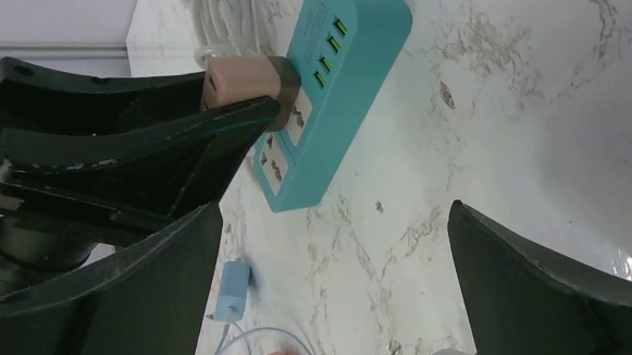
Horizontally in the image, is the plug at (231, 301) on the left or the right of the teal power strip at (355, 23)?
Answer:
left
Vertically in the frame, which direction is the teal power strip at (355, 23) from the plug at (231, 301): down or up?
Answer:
up
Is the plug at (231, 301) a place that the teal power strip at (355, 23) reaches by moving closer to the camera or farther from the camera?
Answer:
farther
